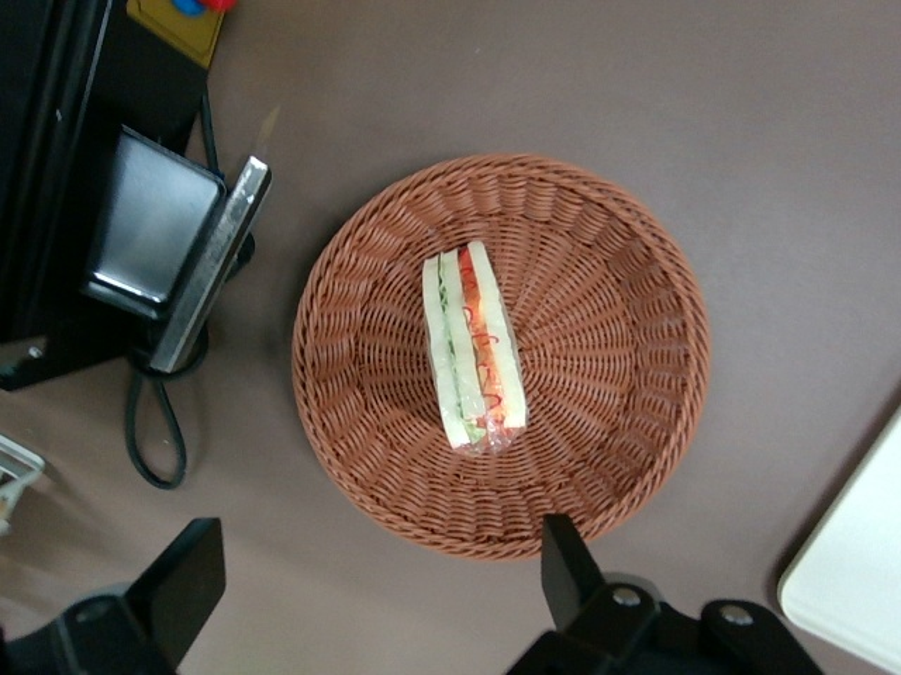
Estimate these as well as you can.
Question: Is a gripper opening of 0.6 m too small to fit around the basket near (x=621, y=303)? Return a boolean.
Answer: false

Question: which direction does the basket near (x=621, y=303) need to be dragged to reach the sandwich, right or left?
Answer: left

